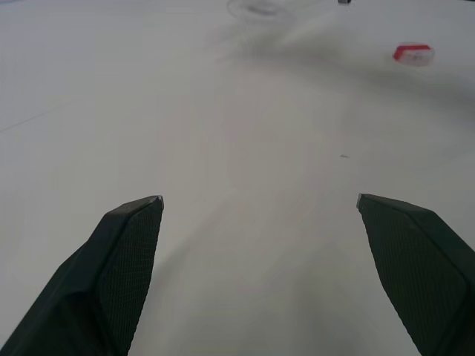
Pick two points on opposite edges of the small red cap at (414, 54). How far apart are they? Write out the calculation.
Physical size ≈ 4.2 cm
Edges: (394, 52), (433, 56)
Size in the image = sqrt((433 - 394)^2 + (56 - 52)^2) = 39 px
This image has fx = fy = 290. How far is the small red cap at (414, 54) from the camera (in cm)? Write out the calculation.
Distance from the camera = focal length * physical size / size in the image = 290 * 4.2 / 39 = 31.2 cm
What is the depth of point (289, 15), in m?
0.443
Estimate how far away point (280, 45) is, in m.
0.359
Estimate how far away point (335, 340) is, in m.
0.097
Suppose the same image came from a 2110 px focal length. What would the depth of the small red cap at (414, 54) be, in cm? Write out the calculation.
Distance from the camera = focal length * physical size / size in the image = 2110 * 4.2 / 39 = 227.2 cm
